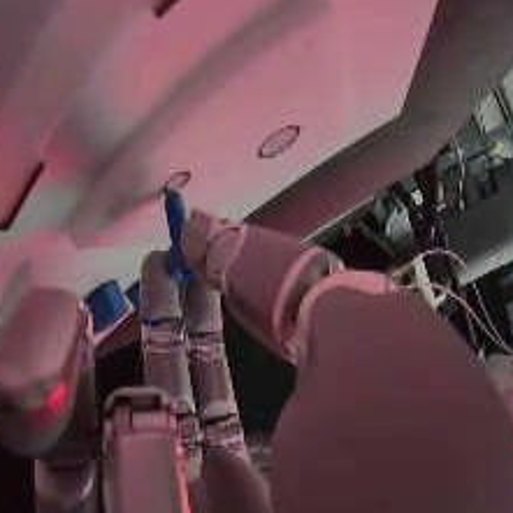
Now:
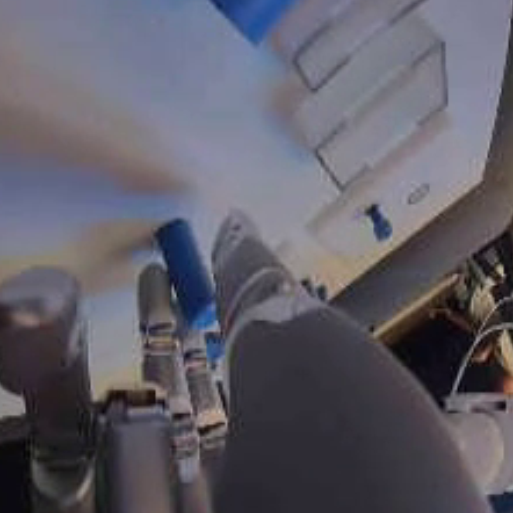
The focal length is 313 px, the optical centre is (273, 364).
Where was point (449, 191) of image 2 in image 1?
[344, 129]
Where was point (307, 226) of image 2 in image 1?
[50, 241]
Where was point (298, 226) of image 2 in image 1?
[29, 249]
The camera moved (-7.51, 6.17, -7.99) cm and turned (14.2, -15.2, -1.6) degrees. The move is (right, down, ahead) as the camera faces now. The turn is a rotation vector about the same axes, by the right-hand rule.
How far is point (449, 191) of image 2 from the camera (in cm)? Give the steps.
Same point in image 1: (344, 129)
Lens distortion: too large to triangulate
Estimated depth ≈ 25.4 cm
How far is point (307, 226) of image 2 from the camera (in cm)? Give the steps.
Same point in image 1: (50, 241)
Lens distortion: too large to triangulate
Estimated depth ≈ 19.8 cm
